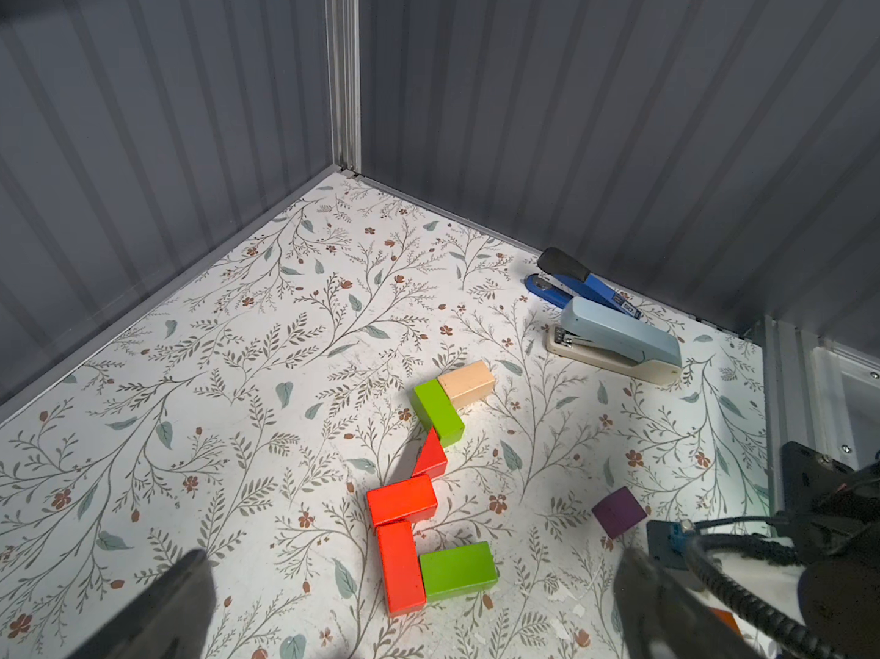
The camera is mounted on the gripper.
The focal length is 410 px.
the green block seen at 458,571 offset from gripper (L/R) = Right: 4 cm
the green block seen at 458,571 forward separation from the fingertips along the approach axis = 15 cm
the green block seen at 458,571 height off gripper centerline, wrist view = Down: 22 cm
